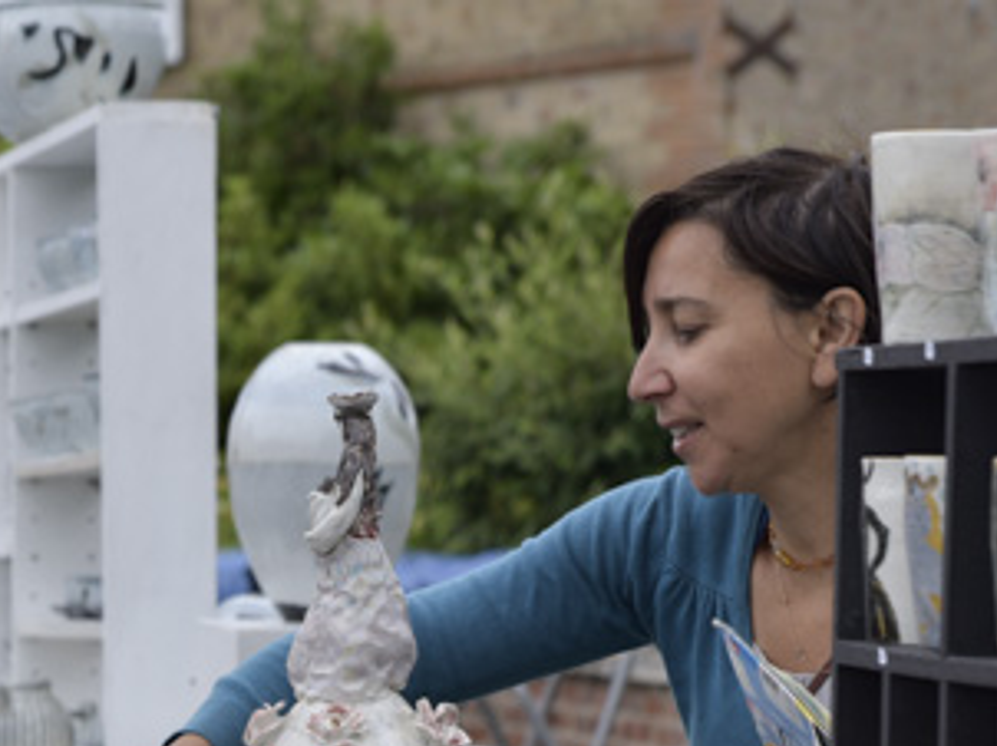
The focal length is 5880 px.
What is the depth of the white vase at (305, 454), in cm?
597.3
